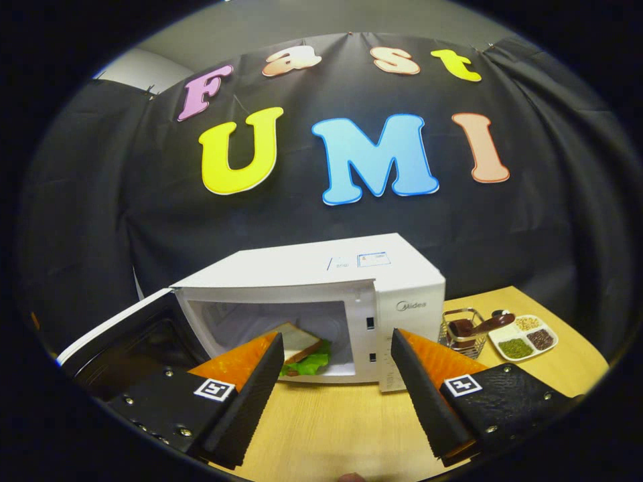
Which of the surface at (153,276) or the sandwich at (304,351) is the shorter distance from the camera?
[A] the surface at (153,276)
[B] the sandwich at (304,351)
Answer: B
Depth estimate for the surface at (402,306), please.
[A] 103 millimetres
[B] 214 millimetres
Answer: B
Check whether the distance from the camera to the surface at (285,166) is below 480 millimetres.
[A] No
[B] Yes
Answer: A
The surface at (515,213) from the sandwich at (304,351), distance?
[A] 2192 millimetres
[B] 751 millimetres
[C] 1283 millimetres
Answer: B
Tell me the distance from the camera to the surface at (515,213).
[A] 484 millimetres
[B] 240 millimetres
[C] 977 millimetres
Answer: A
